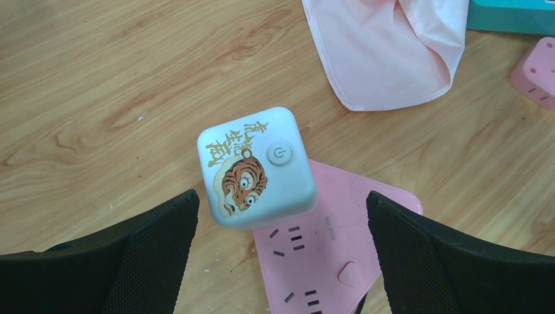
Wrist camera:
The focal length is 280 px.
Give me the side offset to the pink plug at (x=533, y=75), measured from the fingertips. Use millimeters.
Just about 238 millimeters to the right.
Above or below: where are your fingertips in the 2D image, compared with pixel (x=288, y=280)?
The fingertips appear above pixel (x=288, y=280) in the 2D image.
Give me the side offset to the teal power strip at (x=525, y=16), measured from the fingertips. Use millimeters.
Just about 232 millimeters to the right.
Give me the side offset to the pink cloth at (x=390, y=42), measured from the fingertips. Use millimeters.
Just about 105 millimeters to the right.
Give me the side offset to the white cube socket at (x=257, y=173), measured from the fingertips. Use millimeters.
Just about 12 millimeters to the left.
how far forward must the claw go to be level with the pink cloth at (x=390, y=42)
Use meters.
Estimated 0.190 meters.
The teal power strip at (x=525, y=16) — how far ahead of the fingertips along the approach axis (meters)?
0.203 meters or so.
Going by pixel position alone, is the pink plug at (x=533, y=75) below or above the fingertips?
The pink plug at (x=533, y=75) appears above the fingertips in the frame.
